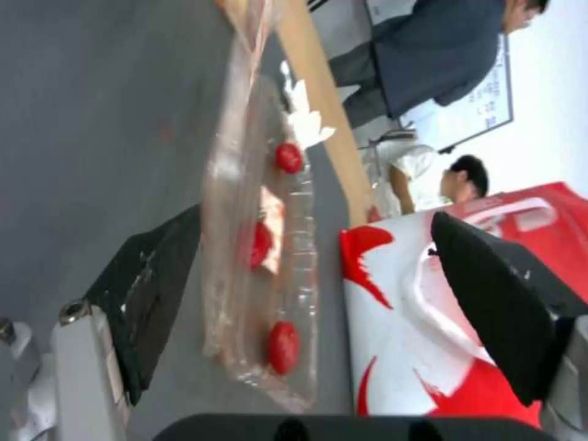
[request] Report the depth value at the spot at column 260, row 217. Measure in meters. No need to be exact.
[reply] 0.24 m
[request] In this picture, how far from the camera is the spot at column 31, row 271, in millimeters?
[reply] 109 mm
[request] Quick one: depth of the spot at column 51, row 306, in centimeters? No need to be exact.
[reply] 11 cm
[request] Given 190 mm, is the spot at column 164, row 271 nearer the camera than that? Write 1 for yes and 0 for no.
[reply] 1
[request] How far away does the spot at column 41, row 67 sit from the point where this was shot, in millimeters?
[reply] 127 mm
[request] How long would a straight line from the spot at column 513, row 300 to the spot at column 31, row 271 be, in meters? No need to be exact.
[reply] 0.16 m
